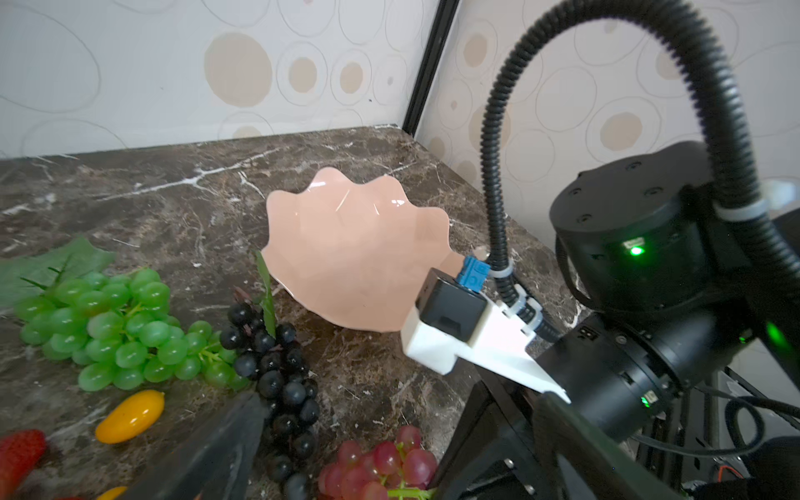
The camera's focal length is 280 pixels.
- Is the target, the fruit bowl at (346, 242), left or right of where the fingers are? Tell me briefly.
- I'm going with left.
- How much more must the gripper move forward for its fingers to be level with the black grapes at (277, 372) (cm)? Tell me briefly.
- It's 10.2 cm.
- How far to the side of the end effector does the black grapes at (277, 372) lie (cm)? Tell me briefly.
- Roughly 9.5 cm to the left for the black grapes at (277, 372).
- Determine the axial distance between the fingertips and the fruit bowl at (346, 242). Use cm. Tell me briefly.
- Approximately 29.9 cm.
